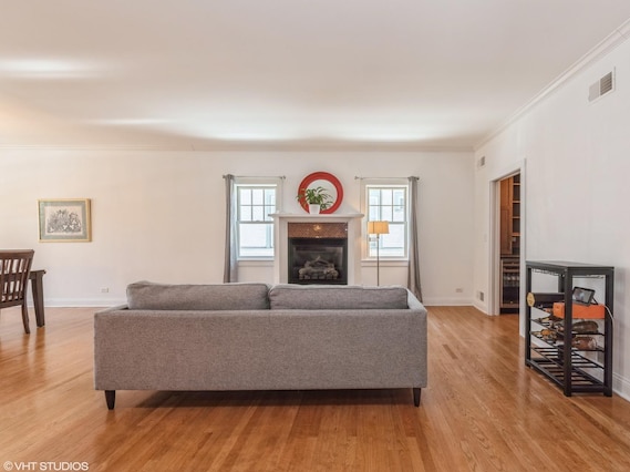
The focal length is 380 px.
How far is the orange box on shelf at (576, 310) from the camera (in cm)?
277.7
